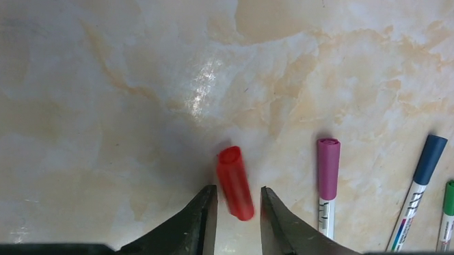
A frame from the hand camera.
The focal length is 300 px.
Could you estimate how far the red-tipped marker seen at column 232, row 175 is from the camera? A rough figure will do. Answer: 14 centimeters
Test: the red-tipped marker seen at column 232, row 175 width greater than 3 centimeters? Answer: nope
